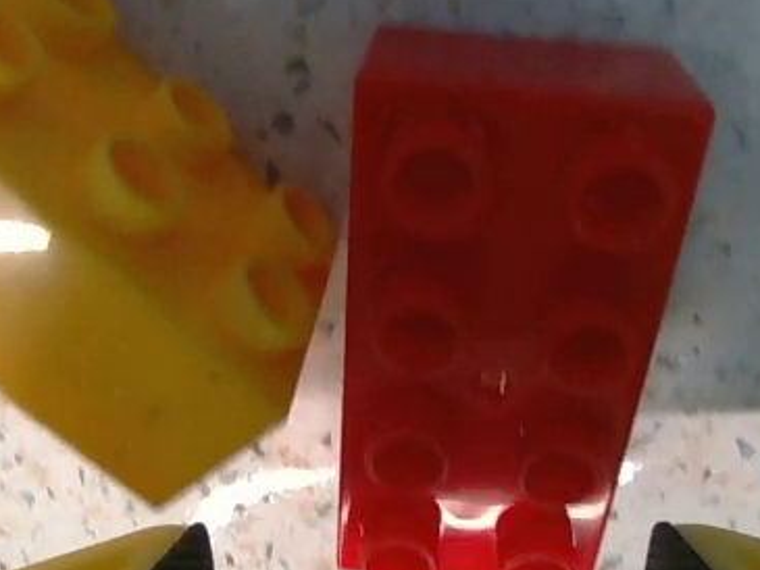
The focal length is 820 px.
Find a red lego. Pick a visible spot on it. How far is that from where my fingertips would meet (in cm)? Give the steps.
Where the fingertips would meet: pixel (429, 564), depth ≈ 9.3 cm
Red lego: pixel (527, 169), depth ≈ 7.2 cm
Ahead = object depth - fingertip depth = 7.2 - 9.3 = -2.1 cm
Right of the fingertips ≈ 0.8 cm
Down from the fingertips ≈ -4.3 cm
Total distance = sqrt(ahead^2 + right^2 + down^2) = sqrt((-2.1)^2 + 0.8^2 + (-4.3)^2) = 4.9 cm
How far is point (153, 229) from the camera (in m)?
0.07
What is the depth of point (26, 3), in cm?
7.4
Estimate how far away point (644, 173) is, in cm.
7.1
